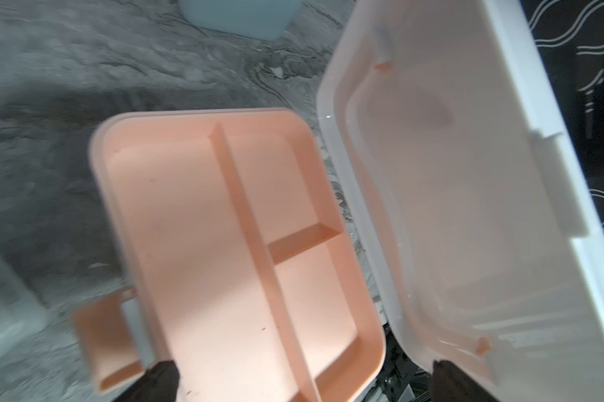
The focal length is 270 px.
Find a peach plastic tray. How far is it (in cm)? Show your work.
Pixel: (242, 262)
Edges: (144, 315), (350, 242)
Apparent size = sqrt((350 - 144)^2 + (315 - 242)^2) = 219 px
Physical size: about 15.3 cm
Distance from the camera = focal length * physical size / apparent size = 270 * 15.3 / 219 = 18.9 cm
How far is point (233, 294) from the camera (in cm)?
18.9
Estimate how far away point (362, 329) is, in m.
0.240
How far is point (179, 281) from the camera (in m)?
0.170
